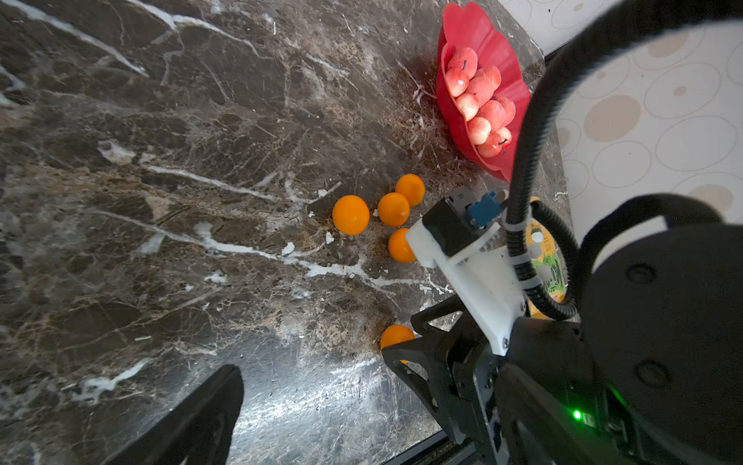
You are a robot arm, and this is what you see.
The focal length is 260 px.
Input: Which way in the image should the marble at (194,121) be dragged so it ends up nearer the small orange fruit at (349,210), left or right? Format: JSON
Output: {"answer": "right"}
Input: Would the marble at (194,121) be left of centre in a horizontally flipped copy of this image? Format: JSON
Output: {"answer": "no"}
